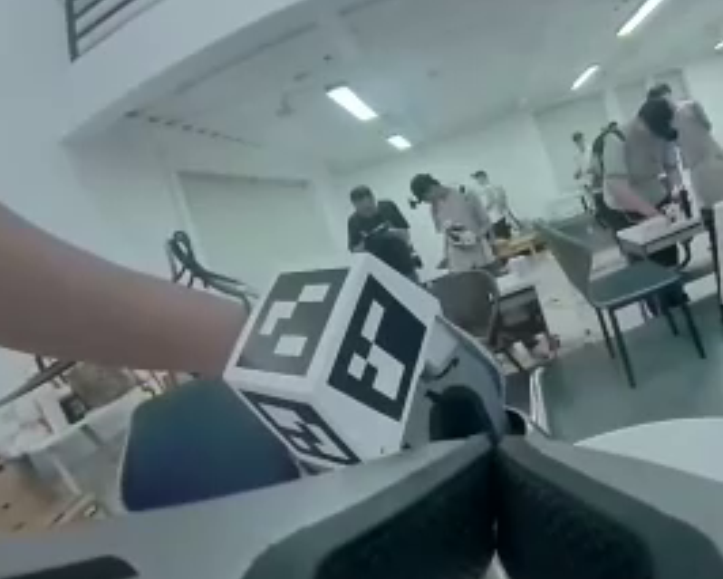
The point at 550,112 is less than 3 m from camera, true?
Answer:
No.
The point at 577,436 is less than 1 m from camera, true?
Answer:
No.
The point at 338,145 is less than 10 m from camera, true?
Answer:
Yes.
The point at 218,36 is less than 1 m from camera, true?
Answer:
No.
The point at 621,338 is less than 2.6 m from camera, true?
Answer:
Yes.
The point at 327,191 is less than 20 m from camera, true?
Answer:
Yes.
Need depth of the point at 713,294 from the camera. [meters] Leave out the unit.
Answer:
1.95
